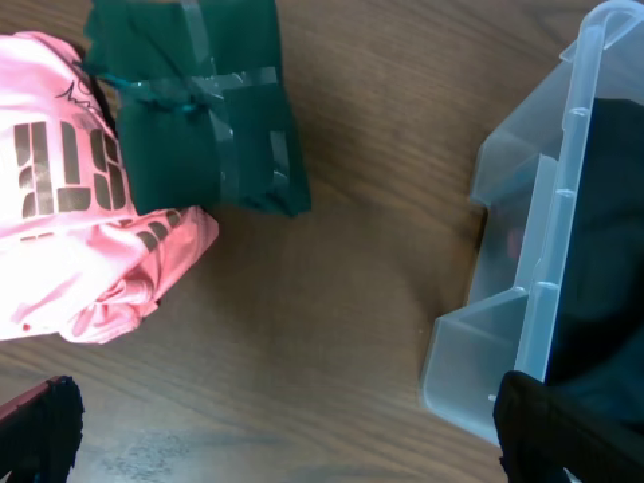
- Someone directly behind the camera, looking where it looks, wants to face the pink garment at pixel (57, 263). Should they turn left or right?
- left
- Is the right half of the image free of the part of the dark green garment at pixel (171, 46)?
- yes
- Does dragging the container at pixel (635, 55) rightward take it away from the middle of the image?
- yes
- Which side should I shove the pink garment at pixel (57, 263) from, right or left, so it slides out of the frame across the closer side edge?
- right
